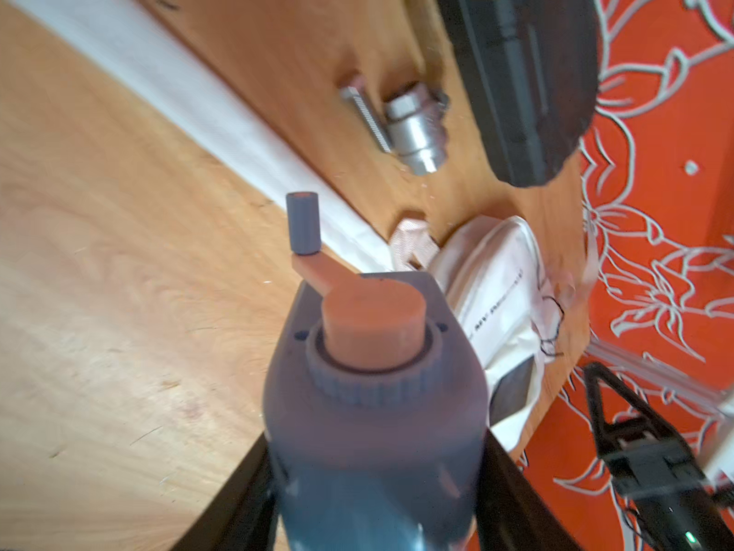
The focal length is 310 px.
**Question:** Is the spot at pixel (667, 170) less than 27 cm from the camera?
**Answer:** No

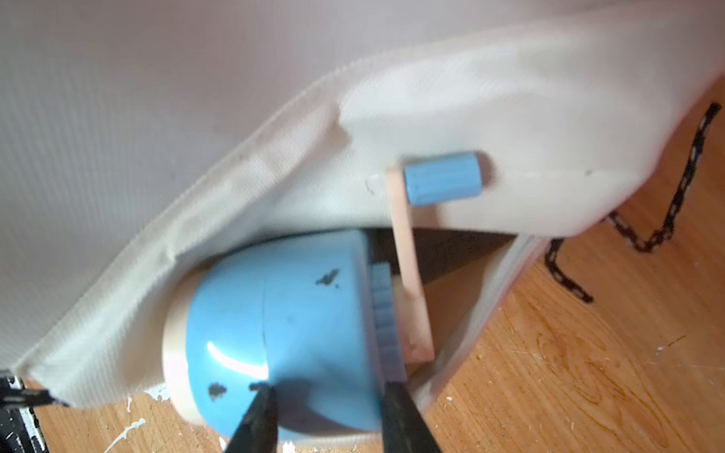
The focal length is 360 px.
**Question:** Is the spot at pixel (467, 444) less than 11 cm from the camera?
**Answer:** No

